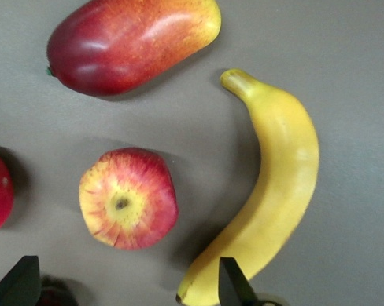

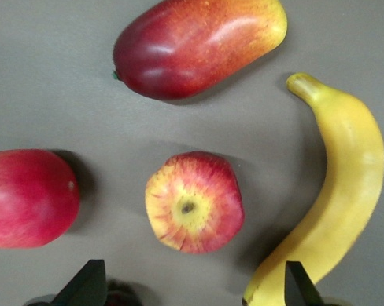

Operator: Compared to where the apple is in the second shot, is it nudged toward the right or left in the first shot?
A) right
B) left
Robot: B
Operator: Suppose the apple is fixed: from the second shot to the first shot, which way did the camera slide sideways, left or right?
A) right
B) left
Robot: A
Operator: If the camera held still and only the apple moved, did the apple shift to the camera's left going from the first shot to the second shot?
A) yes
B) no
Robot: B
